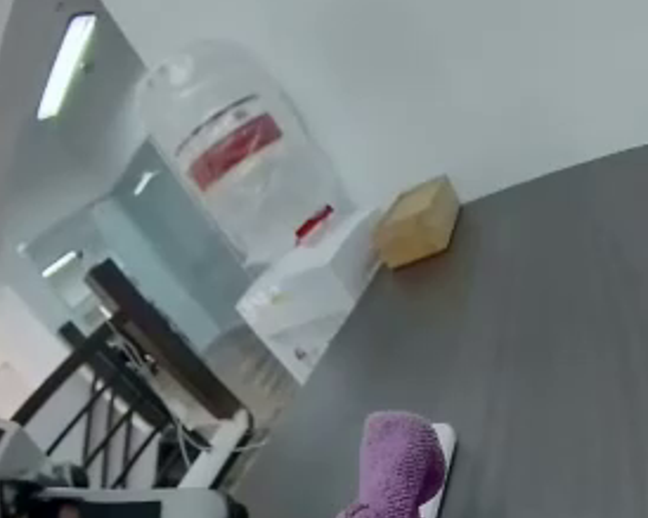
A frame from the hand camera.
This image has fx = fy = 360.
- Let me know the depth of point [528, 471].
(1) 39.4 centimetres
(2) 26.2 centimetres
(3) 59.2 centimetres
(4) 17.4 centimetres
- 4
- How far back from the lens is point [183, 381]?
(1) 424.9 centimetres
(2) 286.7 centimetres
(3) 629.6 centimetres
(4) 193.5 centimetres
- 4
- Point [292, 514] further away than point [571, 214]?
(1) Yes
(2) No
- 2
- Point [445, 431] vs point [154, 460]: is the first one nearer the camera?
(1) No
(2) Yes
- 2
